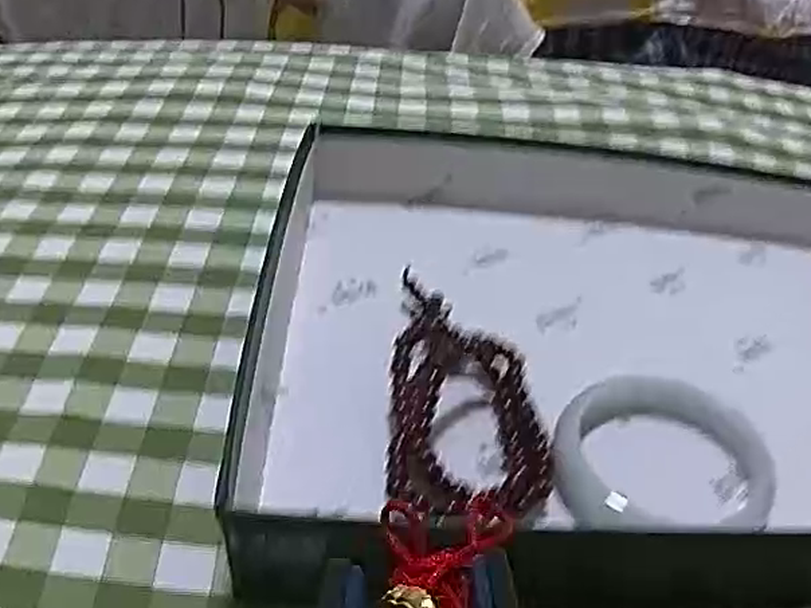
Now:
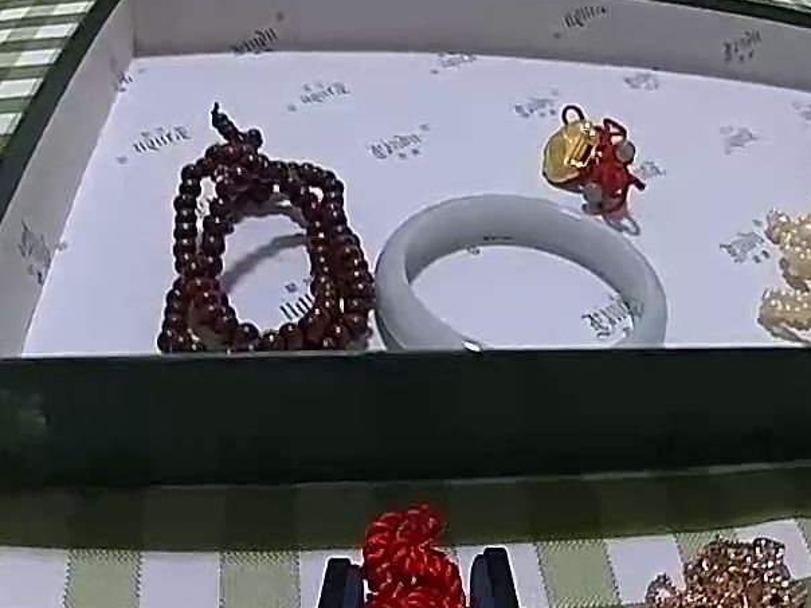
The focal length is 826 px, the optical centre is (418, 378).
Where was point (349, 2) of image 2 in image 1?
[507, 171]
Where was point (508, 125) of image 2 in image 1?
[646, 300]
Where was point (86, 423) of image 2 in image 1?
[354, 562]
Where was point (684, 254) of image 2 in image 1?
[787, 427]
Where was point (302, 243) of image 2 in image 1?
[489, 407]
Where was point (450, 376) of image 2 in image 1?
[625, 545]
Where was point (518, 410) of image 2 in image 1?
[676, 568]
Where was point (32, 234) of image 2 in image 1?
[267, 382]
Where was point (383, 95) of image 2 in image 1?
[539, 264]
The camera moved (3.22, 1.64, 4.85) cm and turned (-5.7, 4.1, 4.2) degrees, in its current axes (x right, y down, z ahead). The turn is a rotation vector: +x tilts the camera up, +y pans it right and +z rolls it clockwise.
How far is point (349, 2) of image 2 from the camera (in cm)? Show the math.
Same point in image 1: (507, 171)
Lens distortion: too large to triangulate
Estimated depth ≈ 28.2 cm
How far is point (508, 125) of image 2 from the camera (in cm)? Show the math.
Same point in image 1: (646, 300)
Lens distortion: too large to triangulate
Estimated depth ≈ 25.9 cm
